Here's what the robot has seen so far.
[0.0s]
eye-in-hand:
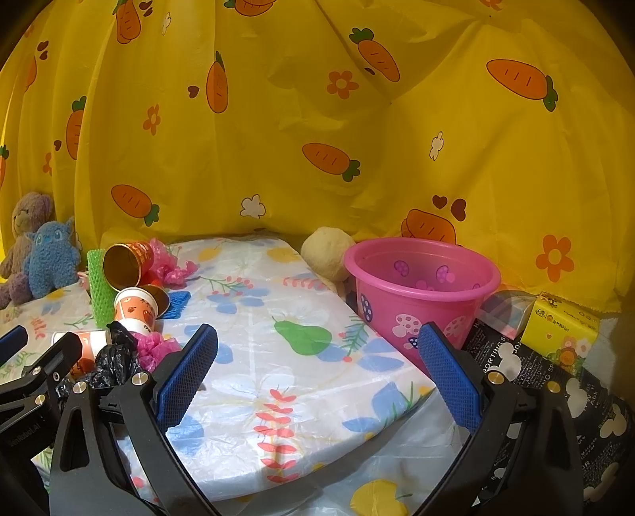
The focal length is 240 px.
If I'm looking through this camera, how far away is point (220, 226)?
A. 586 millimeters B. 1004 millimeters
A. 586 millimeters

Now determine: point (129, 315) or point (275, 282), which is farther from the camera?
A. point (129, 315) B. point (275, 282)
B. point (275, 282)

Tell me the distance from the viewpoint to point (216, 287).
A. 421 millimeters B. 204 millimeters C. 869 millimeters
A. 421 millimeters

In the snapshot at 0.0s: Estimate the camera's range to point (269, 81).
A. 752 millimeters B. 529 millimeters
B. 529 millimeters

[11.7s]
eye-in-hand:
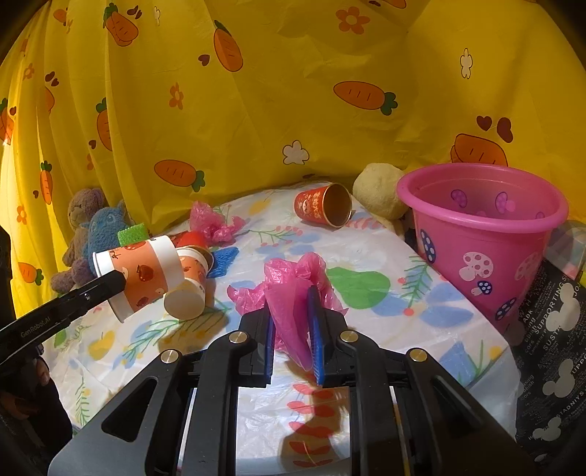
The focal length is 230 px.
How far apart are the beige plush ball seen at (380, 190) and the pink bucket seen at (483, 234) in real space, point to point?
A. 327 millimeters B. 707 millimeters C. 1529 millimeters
A. 327 millimeters

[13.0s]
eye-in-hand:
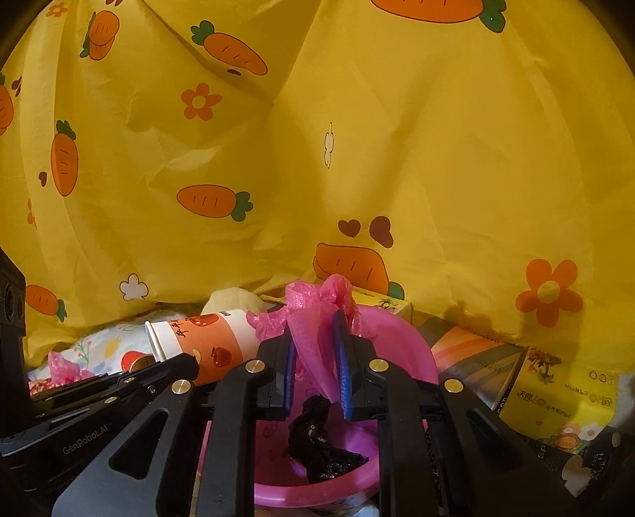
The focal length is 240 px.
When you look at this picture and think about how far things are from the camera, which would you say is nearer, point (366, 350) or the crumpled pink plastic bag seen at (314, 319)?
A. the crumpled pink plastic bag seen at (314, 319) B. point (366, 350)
B. point (366, 350)

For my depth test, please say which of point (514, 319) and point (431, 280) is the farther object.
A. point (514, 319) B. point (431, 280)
B. point (431, 280)

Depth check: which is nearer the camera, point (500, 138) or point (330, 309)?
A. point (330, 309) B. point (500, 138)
A. point (330, 309)

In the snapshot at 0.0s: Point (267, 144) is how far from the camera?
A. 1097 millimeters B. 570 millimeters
B. 570 millimeters

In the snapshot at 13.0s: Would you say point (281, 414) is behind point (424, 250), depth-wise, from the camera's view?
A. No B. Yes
A. No

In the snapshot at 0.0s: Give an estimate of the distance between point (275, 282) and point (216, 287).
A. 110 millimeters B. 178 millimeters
A. 110 millimeters

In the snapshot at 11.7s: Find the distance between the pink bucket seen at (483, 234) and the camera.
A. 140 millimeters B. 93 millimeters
A. 140 millimeters

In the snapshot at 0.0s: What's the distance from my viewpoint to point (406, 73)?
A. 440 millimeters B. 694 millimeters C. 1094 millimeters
A. 440 millimeters

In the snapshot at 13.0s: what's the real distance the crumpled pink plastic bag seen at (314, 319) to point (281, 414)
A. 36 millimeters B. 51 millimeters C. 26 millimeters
B. 51 millimeters

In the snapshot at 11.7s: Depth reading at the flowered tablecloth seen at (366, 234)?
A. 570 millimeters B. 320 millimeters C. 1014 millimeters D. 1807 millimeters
B. 320 millimeters

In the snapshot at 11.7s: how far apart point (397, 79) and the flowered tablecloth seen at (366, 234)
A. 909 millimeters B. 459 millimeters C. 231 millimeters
B. 459 millimeters

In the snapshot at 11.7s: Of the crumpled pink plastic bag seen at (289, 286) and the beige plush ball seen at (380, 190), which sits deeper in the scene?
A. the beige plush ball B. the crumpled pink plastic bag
A. the beige plush ball

